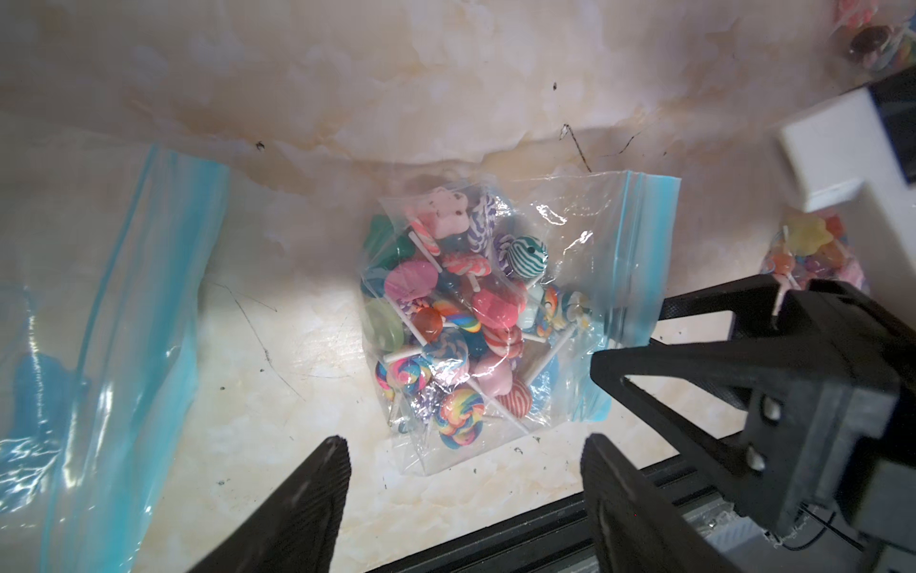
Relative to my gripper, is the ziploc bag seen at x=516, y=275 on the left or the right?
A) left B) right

B

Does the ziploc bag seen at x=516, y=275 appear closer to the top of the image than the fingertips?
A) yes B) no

A

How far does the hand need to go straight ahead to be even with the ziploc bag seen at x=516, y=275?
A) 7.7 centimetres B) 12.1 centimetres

A

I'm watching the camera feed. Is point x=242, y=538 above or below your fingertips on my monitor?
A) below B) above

A

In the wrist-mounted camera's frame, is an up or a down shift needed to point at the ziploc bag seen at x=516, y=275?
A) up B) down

A

